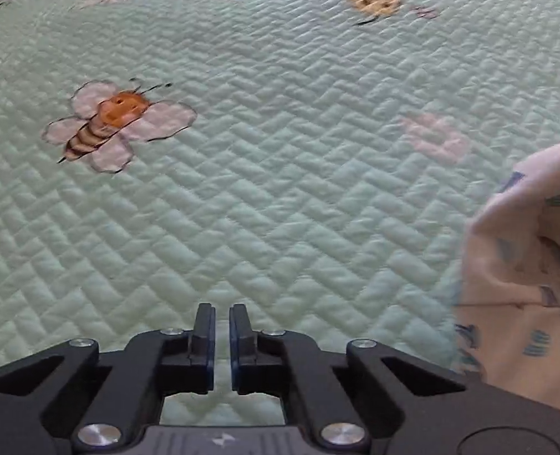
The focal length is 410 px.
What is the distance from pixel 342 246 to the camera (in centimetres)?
22.9

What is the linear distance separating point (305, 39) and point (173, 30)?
15.5 centimetres

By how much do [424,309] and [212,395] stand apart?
4.47 inches

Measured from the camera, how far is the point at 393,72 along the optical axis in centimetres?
33.4

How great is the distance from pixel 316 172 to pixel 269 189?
33 mm

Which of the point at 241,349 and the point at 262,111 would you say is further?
the point at 262,111

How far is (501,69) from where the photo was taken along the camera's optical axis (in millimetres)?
338

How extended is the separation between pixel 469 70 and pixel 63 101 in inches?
15.13

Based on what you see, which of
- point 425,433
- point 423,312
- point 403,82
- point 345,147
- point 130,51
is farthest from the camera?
point 130,51

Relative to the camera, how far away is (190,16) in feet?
1.44

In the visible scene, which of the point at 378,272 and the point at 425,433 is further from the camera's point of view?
the point at 378,272

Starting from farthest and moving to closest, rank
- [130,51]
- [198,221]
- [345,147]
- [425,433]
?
[130,51], [345,147], [198,221], [425,433]

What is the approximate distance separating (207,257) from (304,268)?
54mm

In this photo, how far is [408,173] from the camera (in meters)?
0.26

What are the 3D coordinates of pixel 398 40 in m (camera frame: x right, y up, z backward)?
(0.122, 0.182, -0.370)

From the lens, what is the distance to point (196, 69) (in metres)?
0.36

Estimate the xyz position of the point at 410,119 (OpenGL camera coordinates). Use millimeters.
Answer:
(99, 79, -293)

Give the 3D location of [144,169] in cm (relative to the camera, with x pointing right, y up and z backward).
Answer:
(-9.4, 4.1, -27.8)

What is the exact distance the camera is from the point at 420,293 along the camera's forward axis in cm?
20.8

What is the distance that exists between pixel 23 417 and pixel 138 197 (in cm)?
21.8

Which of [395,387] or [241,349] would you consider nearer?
[395,387]

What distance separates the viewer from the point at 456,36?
375 mm

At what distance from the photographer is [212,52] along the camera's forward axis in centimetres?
37.6
